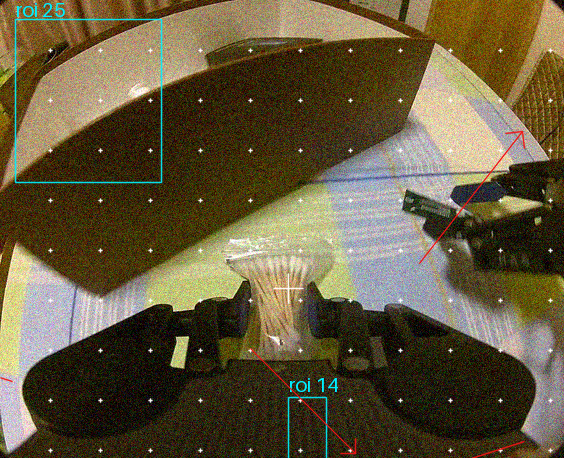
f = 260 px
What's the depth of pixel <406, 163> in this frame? About 23.4 cm.
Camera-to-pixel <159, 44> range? About 24.3 cm.
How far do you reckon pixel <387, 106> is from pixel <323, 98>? About 8.7 cm.
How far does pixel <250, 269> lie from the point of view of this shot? About 15.3 cm.
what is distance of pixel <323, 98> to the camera About 15.1 cm.
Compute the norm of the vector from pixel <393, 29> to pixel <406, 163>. About 14.1 cm.
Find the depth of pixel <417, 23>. About 46.3 cm.
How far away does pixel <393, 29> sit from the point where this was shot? About 18.7 cm.
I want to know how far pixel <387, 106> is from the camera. About 20.1 cm.
